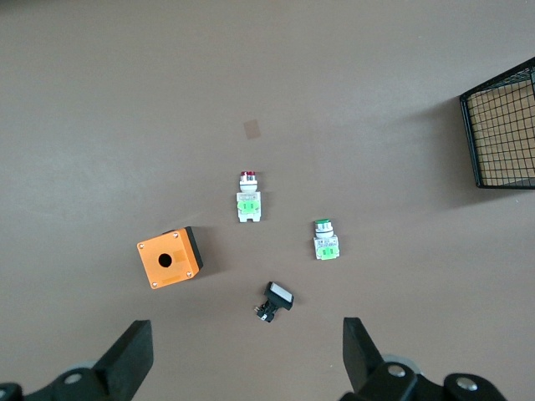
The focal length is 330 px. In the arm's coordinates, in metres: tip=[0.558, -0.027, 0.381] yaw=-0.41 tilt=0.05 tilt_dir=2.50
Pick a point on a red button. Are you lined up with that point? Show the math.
Red button: pixel (248, 200)
Going straight down, the gripper lands at: (276, 223)
Gap right in the image: about -0.044 m
Gap up in the image: about 0.041 m
Image right, in the arm's axes = (cos(yaw), sin(yaw)) = (cos(-0.41), sin(-0.41)) = (0.917, -0.399)
Image up, in the arm's axes = (-sin(yaw), cos(yaw)) = (0.399, 0.917)
Move = gap right * image right + gap up * image up = -0.044 * (0.917, -0.399) + 0.041 * (0.399, 0.917) = (-0.024, 0.055) m
Target = tip + move = (0.558, -0.027) + (-0.024, 0.055) = (0.534, 0.028) m
Distance to move = sqrt((-0.024)^2 + 0.055^2) = 0.060 m
Lined up (within 0.02 m)? 0.060 >= 0.02, so no
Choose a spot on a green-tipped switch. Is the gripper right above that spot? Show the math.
Green-tipped switch: pixel (326, 241)
Going straight down, the gripper lands at: (276, 223)
Gap right in the image: about 0.080 m
Gap up in the image: about -0.026 m
Image right, in the arm's axes = (cos(yaw), sin(yaw)) = (cos(-0.41), sin(-0.41)) = (0.917, -0.399)
Image up, in the arm's axes = (-sin(yaw), cos(yaw)) = (0.399, 0.917)
Move = gap right * image right + gap up * image up = 0.080 * (0.917, -0.399) + (-0.026) * (0.399, 0.917) = (0.063, -0.056) m
Target = tip + move = (0.558, -0.027) + (0.063, -0.056) = (0.621, -0.083) m
Distance to move = sqrt(0.063^2 + (-0.056)^2) = 0.084 m
Lined up (within 0.02 m)? 0.084 >= 0.02, so no
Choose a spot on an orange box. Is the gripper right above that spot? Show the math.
Orange box: pixel (170, 257)
Going straight down, the gripper lands at: (276, 223)
Gap right in the image: about -0.165 m
Gap up in the image: about -0.044 m
Image right, in the arm's axes = (cos(yaw), sin(yaw)) = (cos(-0.41), sin(-0.41)) = (0.917, -0.399)
Image up, in the arm's axes = (-sin(yaw), cos(yaw)) = (0.399, 0.917)
Move = gap right * image right + gap up * image up = -0.165 * (0.917, -0.399) + (-0.044) * (0.399, 0.917) = (-0.169, 0.025) m
Target = tip + move = (0.558, -0.027) + (-0.169, 0.025) = (0.389, -0.002) m
Distance to move = sqrt((-0.169)^2 + 0.025^2) = 0.171 m
Lined up (within 0.02 m)? 0.171 >= 0.02, so no
